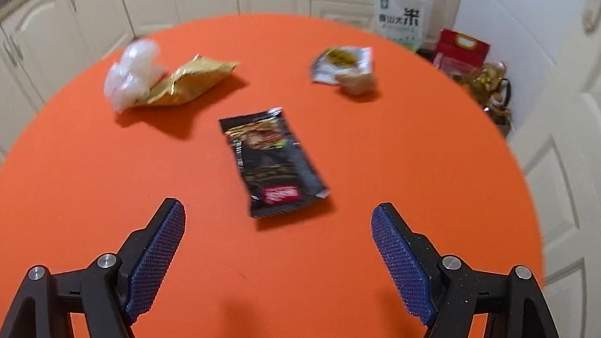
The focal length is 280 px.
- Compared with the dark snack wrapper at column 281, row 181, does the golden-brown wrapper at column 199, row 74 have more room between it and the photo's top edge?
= no
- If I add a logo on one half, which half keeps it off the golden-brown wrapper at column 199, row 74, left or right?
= right
